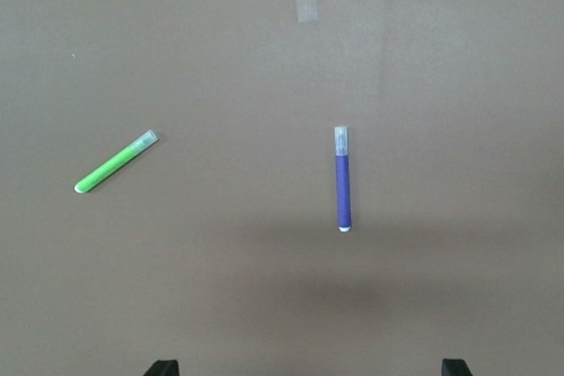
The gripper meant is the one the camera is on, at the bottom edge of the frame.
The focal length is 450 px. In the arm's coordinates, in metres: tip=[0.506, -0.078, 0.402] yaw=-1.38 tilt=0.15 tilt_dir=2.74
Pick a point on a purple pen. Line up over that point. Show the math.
Purple pen: pixel (342, 178)
Spot straight below the gripper: (358, 183)
Gap right in the image ≈ -0.020 m
Gap up in the image ≈ 0.007 m
Image right, in the arm's axes = (cos(yaw), sin(yaw)) = (cos(-1.38), sin(-1.38)) = (0.190, -0.982)
Image up, in the arm's axes = (-sin(yaw), cos(yaw)) = (0.982, 0.190)
Move = gap right * image right + gap up * image up = -0.020 * (0.190, -0.982) + 0.007 * (0.982, 0.190) = (0.003, 0.021) m
New position = tip + move = (0.506, -0.078) + (0.003, 0.021) = (0.509, -0.057) m
Length of the move = sqrt(0.003^2 + 0.021^2) = 0.021 m
Lined up already (within 0.02 m)? 0.021 >= 0.02, so no
